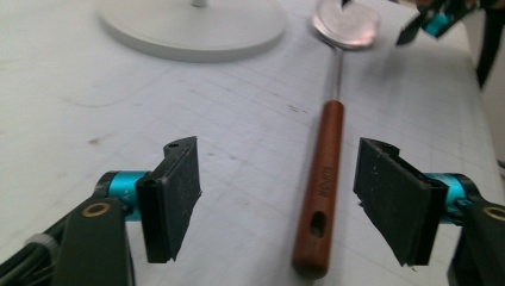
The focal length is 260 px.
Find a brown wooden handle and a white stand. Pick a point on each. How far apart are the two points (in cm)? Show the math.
Brown wooden handle: pixel (312, 243), depth ~ 12.5 cm
White stand: pixel (197, 31), depth ~ 25.5 cm
Gap in the image plane ~ 18.0 cm
Depth gap = 25.5 - 12.5 = 13.0 cm
Straight-line distance = sqrt(gap in the image plane**2 + depth gap**2) = sqrt(18.0**2 + 13.0**2) = 22.2 cm
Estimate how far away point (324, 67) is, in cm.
26.6
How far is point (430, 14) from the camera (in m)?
0.205
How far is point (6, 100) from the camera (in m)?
0.179
